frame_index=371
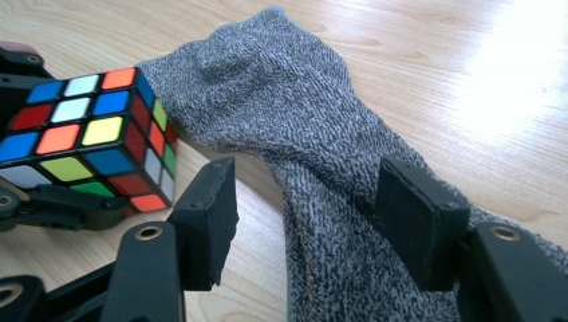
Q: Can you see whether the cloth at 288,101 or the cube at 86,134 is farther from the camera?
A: cloth
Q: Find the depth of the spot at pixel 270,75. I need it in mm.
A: 168
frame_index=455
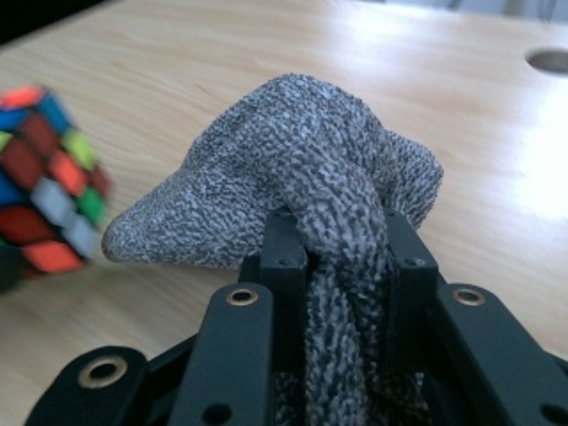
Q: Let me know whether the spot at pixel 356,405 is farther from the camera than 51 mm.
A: yep
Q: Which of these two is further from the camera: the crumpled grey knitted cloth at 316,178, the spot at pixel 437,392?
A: crumpled grey knitted cloth at 316,178
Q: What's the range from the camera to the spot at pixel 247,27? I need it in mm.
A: 434
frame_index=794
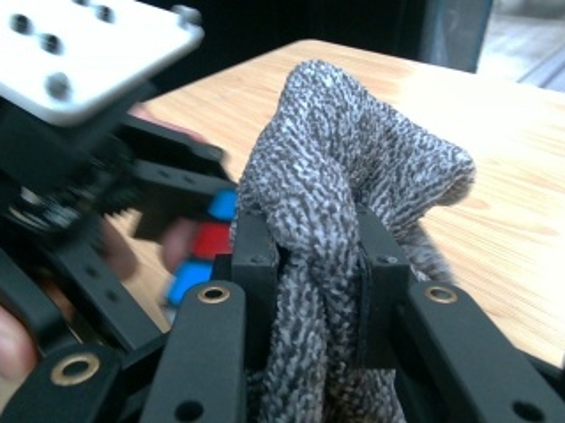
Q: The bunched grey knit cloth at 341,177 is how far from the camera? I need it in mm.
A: 88
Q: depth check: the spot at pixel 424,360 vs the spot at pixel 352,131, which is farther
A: spot at pixel 352,131
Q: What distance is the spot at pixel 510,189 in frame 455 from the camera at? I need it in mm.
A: 223
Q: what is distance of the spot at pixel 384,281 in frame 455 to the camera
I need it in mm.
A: 77
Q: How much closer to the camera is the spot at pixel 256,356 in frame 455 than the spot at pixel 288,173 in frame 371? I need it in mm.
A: 67
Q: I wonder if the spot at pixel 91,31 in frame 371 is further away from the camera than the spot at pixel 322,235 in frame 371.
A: yep
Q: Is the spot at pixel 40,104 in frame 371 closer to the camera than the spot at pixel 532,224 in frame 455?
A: yep
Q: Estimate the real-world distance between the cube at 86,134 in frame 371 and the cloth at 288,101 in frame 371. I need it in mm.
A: 95
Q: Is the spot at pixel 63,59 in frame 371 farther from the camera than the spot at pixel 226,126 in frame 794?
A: nope
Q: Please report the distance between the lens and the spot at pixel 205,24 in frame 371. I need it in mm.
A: 279
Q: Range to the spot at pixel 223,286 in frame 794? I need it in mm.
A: 71
